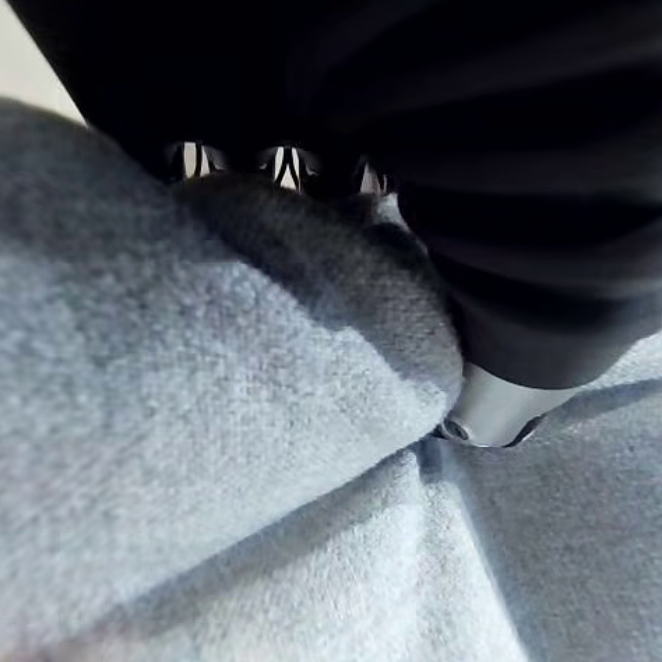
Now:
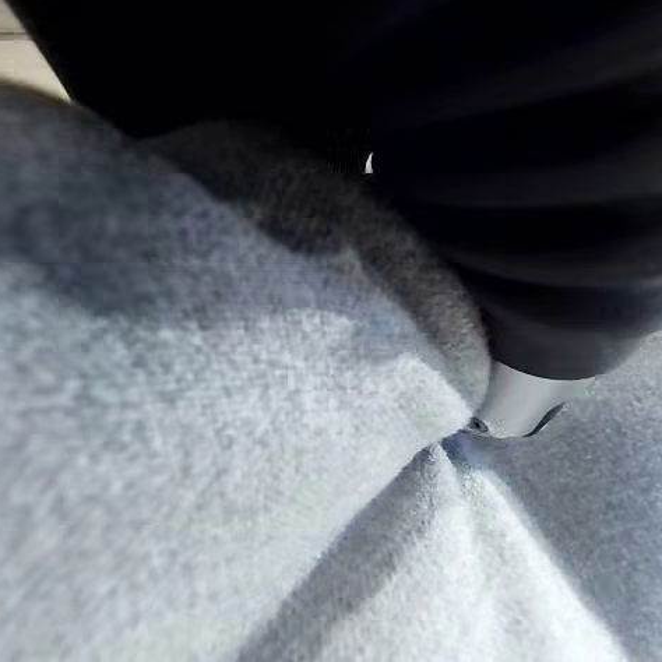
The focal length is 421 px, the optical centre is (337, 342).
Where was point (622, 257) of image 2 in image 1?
on the gripper
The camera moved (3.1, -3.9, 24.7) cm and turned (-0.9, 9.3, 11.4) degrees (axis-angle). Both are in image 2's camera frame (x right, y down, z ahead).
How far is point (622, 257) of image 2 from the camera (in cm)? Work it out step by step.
In image 1: it moves with the camera, so can't triangulate
Depth ~ 5.9 cm
